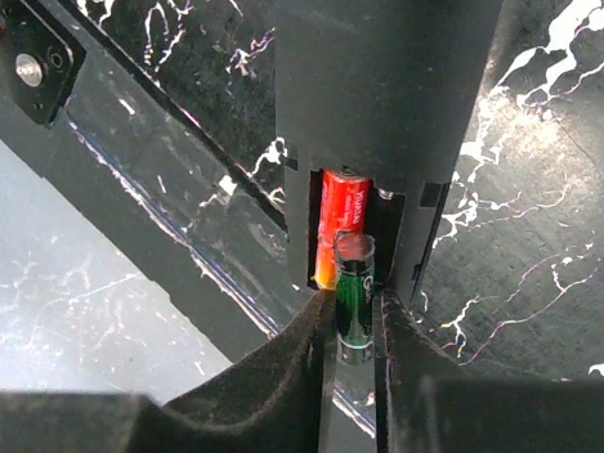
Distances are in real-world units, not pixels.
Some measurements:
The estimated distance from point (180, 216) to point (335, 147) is 282 millimeters.
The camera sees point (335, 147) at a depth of 106 millimeters.
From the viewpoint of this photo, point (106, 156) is 384 millimeters away.
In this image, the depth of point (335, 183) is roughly 113 millimeters.
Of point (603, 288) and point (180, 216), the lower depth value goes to point (603, 288).
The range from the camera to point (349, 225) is 121 millimeters.
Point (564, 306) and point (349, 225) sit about 198 millimeters from each other.
